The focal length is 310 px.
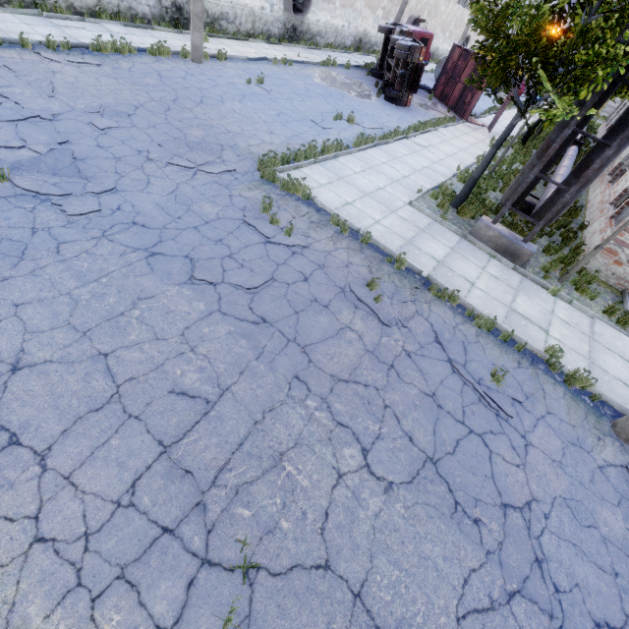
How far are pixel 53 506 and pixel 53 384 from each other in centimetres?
139

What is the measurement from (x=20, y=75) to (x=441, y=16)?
143 feet

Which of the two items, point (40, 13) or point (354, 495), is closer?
point (354, 495)

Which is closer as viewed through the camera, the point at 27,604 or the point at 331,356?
the point at 27,604

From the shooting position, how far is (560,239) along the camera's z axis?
11.7 m

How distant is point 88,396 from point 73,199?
4257 millimetres

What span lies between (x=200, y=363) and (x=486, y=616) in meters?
4.54

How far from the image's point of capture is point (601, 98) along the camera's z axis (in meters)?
7.20

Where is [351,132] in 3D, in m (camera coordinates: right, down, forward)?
(1.53, -7.58, 13.08)

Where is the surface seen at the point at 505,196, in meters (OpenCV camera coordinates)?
(5.67, -3.51, 9.32)

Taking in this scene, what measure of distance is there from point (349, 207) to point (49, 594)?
874 cm

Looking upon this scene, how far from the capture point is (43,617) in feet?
8.65

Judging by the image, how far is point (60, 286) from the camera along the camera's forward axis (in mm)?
4691

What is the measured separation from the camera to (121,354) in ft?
14.0

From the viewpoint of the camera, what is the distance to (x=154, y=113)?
922 centimetres

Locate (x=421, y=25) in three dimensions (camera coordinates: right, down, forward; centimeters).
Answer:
(1117, -3031, 3294)

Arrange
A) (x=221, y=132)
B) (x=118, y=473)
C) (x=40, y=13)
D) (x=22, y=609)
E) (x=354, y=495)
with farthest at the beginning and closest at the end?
(x=40, y=13), (x=221, y=132), (x=354, y=495), (x=118, y=473), (x=22, y=609)

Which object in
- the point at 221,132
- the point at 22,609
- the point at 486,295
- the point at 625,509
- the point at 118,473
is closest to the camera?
the point at 22,609

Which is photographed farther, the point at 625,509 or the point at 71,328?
the point at 625,509

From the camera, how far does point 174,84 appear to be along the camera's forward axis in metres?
11.1

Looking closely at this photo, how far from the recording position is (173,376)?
14.0ft

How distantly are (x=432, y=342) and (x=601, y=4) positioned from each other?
9822 millimetres

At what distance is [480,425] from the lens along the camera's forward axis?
518 centimetres
